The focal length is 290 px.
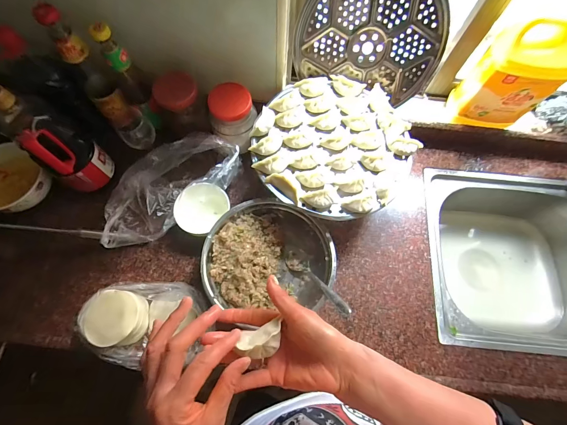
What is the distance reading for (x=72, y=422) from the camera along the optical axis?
2.406ft

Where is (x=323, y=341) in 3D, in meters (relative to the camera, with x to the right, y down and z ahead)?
(0.042, 0.135, 0.299)

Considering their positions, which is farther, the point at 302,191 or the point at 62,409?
the point at 62,409

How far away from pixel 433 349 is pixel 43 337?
0.732m

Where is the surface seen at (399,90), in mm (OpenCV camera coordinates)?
(256, -268, 629)

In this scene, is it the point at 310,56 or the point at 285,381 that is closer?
the point at 285,381

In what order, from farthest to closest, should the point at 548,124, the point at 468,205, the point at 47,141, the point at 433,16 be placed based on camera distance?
the point at 468,205
the point at 548,124
the point at 433,16
the point at 47,141

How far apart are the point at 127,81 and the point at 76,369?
726mm

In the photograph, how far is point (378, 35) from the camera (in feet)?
1.852

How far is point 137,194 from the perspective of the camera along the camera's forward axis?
23.26 inches

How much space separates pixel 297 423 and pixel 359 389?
0.112 meters

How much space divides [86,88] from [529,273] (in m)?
1.146

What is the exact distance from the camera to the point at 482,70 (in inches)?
22.13

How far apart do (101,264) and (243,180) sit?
0.339m

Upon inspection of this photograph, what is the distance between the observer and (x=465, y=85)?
61.4 cm

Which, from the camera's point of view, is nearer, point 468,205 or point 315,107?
point 315,107

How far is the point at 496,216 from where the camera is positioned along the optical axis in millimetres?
890

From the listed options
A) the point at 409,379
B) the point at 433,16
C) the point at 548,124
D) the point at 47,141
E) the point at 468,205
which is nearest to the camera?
the point at 409,379

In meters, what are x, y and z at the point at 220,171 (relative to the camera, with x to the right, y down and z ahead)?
(-0.128, -0.084, 0.580)

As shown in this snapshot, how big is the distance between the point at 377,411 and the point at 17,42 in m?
0.767

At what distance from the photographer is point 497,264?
742 mm

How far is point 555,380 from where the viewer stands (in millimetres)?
537

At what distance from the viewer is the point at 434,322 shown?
56.2 cm
